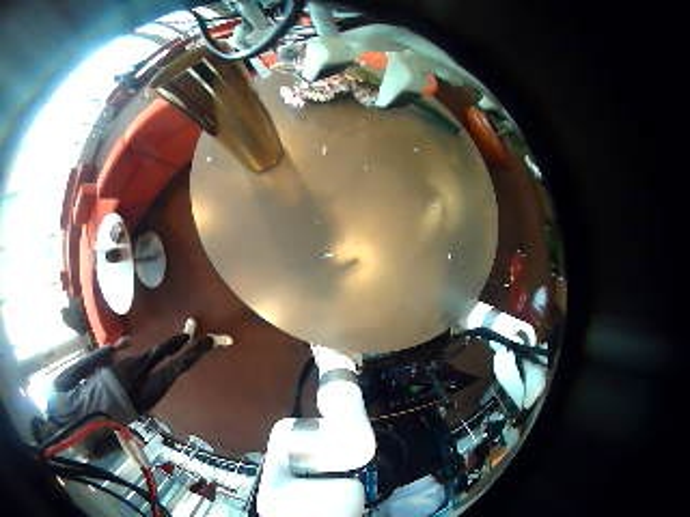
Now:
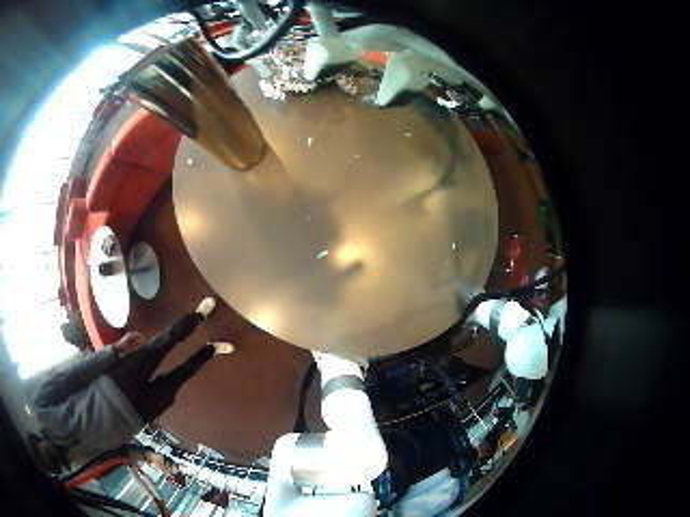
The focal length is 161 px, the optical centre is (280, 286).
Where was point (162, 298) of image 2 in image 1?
[166, 288]
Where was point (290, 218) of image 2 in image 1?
[299, 220]
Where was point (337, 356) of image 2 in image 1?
[334, 351]
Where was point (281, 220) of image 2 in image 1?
[291, 221]
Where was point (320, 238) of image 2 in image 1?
[326, 240]
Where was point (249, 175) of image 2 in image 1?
[265, 177]
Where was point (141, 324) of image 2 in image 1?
[143, 312]
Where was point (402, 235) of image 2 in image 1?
[401, 243]
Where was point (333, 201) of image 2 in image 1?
[340, 207]
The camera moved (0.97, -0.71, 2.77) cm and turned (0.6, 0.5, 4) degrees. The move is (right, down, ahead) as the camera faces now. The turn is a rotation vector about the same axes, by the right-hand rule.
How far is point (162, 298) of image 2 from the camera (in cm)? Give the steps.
In image 1: (166, 288)
Lens distortion: too large to triangulate
Depth by eye ≈ 144.2 cm
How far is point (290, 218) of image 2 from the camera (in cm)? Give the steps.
In image 1: (299, 220)
Lens distortion: small
Corrected for the turn = (299, 220) rotated by (-0.6, -0.5, -4) degrees = (293, 221)
Shift in x = 293 - 290 = 3 px, too small to triangulate
Depth by eye ≈ 29.0 cm
